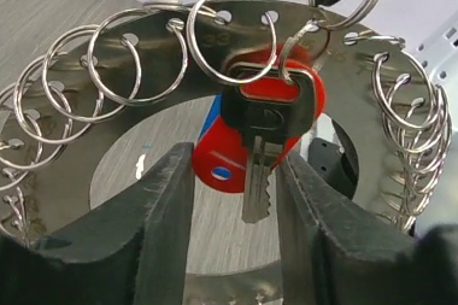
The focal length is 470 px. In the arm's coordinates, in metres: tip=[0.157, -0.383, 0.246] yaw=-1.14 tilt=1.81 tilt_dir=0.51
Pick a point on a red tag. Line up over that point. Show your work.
Red tag: pixel (219, 158)
Spot straight below the gripper: (232, 154)
Offset right in the image ~ -0.006 m
Offset up in the image ~ -0.010 m
Image right, in the arm's axes = (cos(yaw), sin(yaw)) = (cos(-1.14), sin(-1.14)) = (0.418, -0.909)
Image up, in the arm's axes = (-sin(yaw), cos(yaw)) = (0.909, 0.418)
Move = offset right * image right + offset up * image up = -0.006 * (0.418, -0.909) + (-0.010) * (0.909, 0.418) = (-0.012, 0.001) m
Target = tip + move = (0.157, -0.383) + (-0.012, 0.001) = (0.145, -0.382) m
Length of the move = sqrt((-0.012)**2 + 0.001**2) = 0.012 m
Lined up before the move (within 0.02 m)? 0.012 < 0.02, so yes
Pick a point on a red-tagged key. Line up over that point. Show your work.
Red-tagged key: pixel (265, 107)
Spot straight below the gripper: (232, 154)
Offset right in the image ~ -0.002 m
Offset up in the image ~ -0.013 m, ignoring height (the point only appears above the landing spot because of the viewpoint)
Image right, in the arm's axes = (cos(yaw), sin(yaw)) = (cos(-1.14), sin(-1.14)) = (0.418, -0.909)
Image up, in the arm's axes = (-sin(yaw), cos(yaw)) = (0.909, 0.418)
Move = offset right * image right + offset up * image up = -0.002 * (0.418, -0.909) + (-0.013) * (0.909, 0.418) = (-0.013, -0.004) m
Target = tip + move = (0.157, -0.383) + (-0.013, -0.004) = (0.144, -0.387) m
Length of the move = sqrt((-0.013)**2 + (-0.004)**2) = 0.014 m
Lined up before the move (within 0.02 m)? 0.014 < 0.02, so yes
